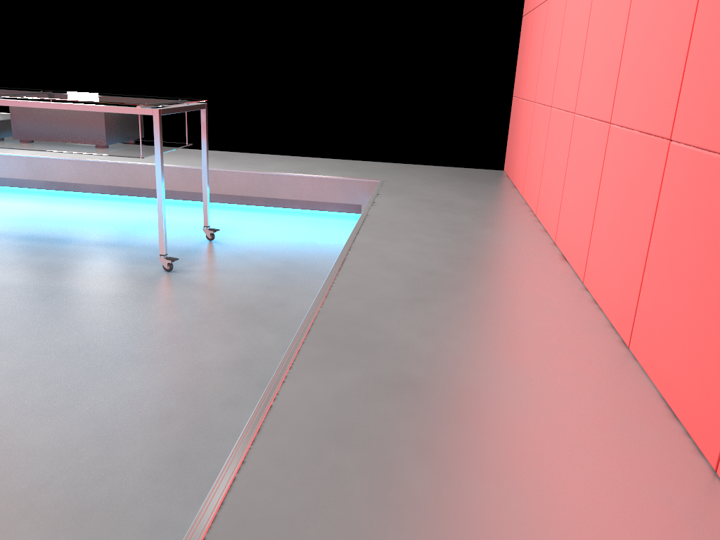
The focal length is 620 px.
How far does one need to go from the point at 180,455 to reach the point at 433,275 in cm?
95

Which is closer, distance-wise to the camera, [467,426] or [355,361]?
[467,426]

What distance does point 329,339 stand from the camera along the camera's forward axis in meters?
1.48

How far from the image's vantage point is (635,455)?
42.6 inches

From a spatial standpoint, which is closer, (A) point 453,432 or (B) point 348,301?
(A) point 453,432

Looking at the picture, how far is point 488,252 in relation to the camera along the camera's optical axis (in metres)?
2.29

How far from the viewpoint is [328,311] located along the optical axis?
1.65 metres

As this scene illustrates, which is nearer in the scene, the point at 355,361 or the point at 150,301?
the point at 355,361

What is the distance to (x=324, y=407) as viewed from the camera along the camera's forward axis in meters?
1.18

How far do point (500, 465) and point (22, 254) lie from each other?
2510 millimetres

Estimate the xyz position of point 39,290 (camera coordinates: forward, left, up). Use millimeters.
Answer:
(2382, 1226, -77)

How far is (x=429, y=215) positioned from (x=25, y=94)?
1818 mm

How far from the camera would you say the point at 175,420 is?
5.15ft

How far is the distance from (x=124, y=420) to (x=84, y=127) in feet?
5.27

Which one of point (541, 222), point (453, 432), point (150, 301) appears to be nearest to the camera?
point (453, 432)

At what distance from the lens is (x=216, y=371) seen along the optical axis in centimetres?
183

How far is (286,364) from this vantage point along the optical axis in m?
1.34

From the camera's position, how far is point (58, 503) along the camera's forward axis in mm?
1254

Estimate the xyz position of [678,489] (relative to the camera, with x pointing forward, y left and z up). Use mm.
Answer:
(996, -508, -351)

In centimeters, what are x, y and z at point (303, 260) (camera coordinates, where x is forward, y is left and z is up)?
(293, 27, 4)

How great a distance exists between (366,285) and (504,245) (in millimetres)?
774

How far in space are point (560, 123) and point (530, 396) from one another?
1.62 m

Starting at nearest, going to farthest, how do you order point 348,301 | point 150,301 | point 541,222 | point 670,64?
point 670,64, point 348,301, point 150,301, point 541,222
